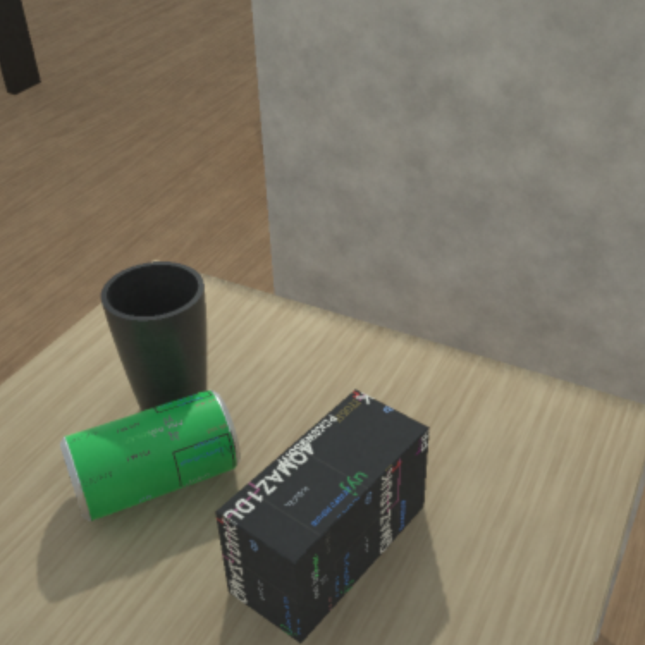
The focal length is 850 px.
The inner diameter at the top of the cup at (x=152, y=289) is 2.8 inches.
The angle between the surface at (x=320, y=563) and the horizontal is 90°.
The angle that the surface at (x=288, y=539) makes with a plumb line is 90°.
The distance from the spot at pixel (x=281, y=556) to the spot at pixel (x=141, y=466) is 6.2 inches.
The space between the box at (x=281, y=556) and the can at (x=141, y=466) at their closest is 2.5 inches.
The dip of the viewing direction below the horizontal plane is 38°.
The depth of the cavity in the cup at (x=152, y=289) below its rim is 4.7 inches.
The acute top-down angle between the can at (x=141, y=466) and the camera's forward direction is 66°.
